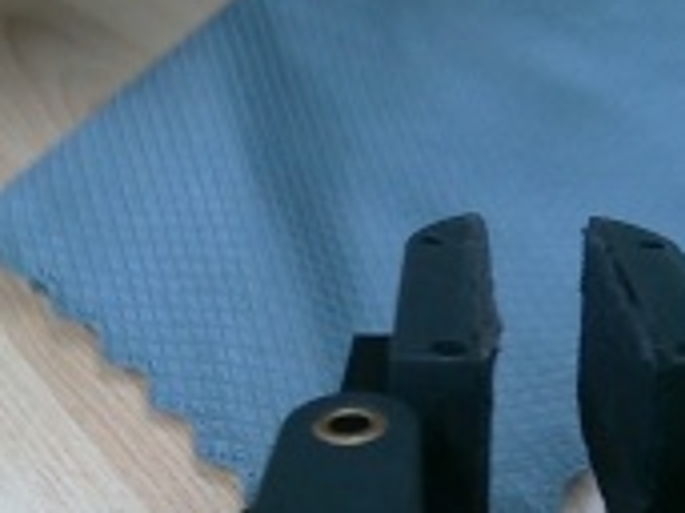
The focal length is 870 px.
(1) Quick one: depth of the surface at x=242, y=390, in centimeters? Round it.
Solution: about 16cm
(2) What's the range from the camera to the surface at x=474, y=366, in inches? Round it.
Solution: about 3in
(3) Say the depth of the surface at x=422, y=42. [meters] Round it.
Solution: about 0.20m
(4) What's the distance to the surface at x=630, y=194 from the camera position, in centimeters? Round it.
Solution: about 16cm
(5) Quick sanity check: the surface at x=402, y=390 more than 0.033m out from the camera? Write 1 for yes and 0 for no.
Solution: 1
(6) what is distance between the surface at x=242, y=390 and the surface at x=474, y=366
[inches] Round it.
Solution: about 4in
